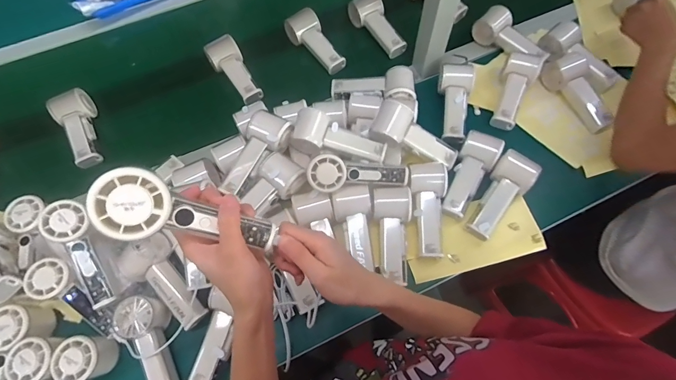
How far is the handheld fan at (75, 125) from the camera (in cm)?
65.3
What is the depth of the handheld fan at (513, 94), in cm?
65.7
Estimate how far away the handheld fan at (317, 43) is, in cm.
72.4
